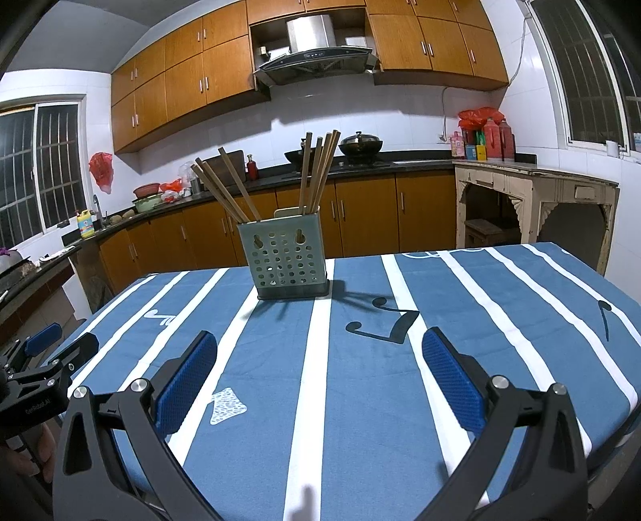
From the camera, how far is the perforated holder at <285, 259>?
[A] 9 inches [B] 16 inches [C] 6 inches [D] 26 inches

B

Estimate the distance that separates the surface at <309, 471> and the perforated holder at <285, 259>.
[A] 12 inches [B] 19 inches [C] 5 inches [D] 8 inches

A

The surface at <380, 292> closer than 6 inches to the lens?
[A] Yes [B] No

B

Nearer to camera: the surface at <298, 347>, or the surface at <239, 86>?
[A] the surface at <298, 347> [B] the surface at <239, 86>

A

